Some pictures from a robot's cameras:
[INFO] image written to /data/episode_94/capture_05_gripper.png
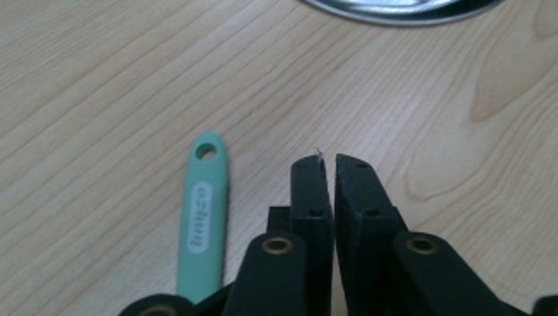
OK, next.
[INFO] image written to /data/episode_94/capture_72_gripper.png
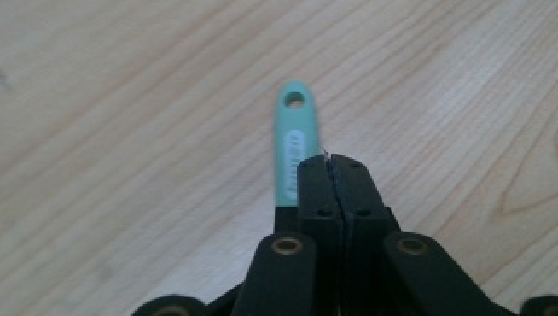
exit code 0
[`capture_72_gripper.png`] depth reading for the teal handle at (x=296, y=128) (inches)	5
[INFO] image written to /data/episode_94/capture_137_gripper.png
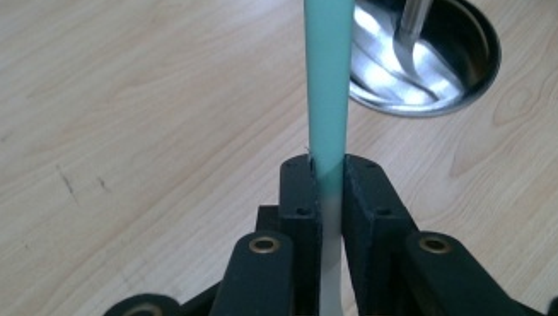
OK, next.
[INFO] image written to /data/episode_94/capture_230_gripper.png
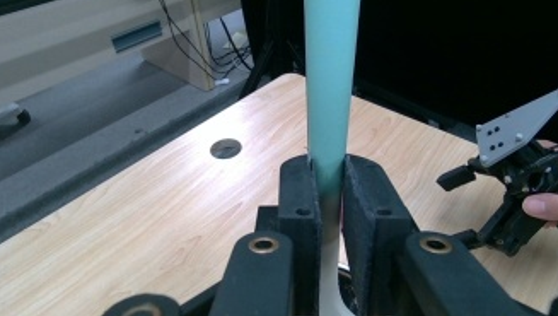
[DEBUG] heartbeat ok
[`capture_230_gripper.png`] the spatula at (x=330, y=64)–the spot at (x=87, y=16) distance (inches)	59
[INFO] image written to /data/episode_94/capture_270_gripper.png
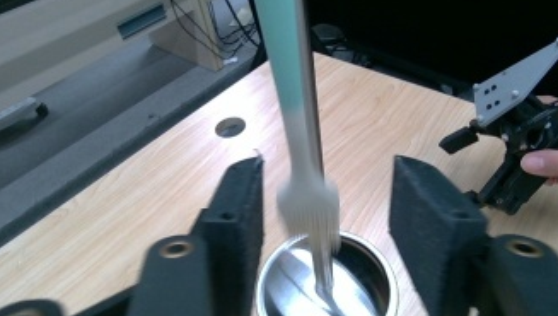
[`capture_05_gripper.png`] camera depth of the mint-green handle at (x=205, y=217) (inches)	5
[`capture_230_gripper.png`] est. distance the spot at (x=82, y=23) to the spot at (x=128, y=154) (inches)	20
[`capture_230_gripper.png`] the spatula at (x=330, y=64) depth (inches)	3
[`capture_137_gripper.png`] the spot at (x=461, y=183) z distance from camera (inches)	10
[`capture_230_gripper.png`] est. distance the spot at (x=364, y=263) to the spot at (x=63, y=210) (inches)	21
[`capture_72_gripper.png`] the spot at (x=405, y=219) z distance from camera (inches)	5
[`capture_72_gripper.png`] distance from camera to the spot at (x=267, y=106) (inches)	6
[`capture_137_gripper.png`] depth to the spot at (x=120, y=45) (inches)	13
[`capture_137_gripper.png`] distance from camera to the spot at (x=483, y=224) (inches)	9
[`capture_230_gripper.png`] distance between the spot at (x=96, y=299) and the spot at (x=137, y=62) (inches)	78
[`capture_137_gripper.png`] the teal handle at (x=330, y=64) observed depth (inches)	3
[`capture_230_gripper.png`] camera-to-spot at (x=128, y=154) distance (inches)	60
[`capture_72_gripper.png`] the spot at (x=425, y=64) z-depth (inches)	5
